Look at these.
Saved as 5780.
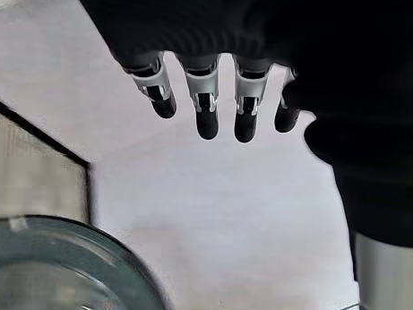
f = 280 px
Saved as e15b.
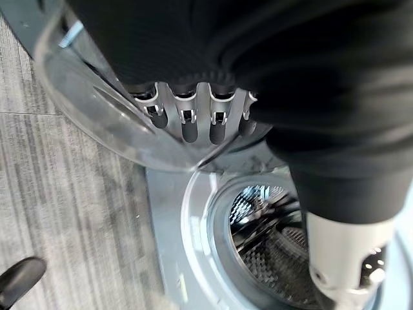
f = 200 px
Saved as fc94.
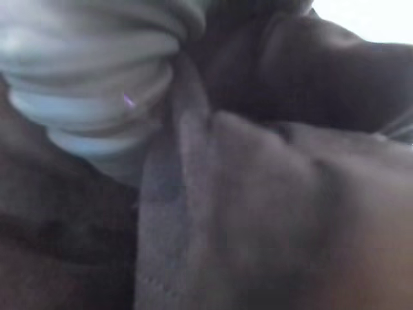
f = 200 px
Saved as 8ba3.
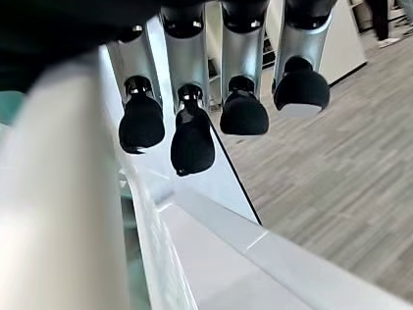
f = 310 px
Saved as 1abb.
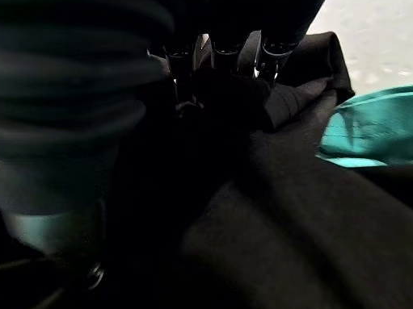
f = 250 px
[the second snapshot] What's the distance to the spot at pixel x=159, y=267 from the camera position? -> 72.5 centimeters.
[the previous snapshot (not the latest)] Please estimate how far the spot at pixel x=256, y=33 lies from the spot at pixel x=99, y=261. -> 8.6 centimeters.
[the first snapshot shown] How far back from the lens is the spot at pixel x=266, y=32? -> 7.6 centimeters.
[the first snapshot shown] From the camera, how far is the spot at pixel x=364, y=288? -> 8.0 centimeters.
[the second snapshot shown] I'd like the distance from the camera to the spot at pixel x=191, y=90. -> 12.3 centimeters.
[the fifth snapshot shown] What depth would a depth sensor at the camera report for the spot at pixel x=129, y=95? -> 6.4 centimeters.
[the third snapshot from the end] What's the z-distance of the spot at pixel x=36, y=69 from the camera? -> 4.4 centimeters.
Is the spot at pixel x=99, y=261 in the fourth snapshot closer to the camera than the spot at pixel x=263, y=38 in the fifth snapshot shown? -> Yes.
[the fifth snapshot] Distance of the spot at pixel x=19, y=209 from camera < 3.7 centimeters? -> No.
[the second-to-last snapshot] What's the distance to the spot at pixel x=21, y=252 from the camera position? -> 7.1 centimeters.
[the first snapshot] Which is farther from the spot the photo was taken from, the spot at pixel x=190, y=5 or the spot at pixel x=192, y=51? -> The spot at pixel x=192, y=51.
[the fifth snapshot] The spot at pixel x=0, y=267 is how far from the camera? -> 7.3 centimeters.
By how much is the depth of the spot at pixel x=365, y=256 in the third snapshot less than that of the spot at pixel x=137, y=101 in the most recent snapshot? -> 3.9 centimeters.
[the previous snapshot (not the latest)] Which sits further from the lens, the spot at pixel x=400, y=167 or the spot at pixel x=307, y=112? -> The spot at pixel x=400, y=167.
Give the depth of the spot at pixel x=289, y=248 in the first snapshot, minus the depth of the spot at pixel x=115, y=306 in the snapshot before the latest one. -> 89.8 centimeters.
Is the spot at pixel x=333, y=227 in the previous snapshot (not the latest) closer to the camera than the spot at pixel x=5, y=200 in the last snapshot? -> No.
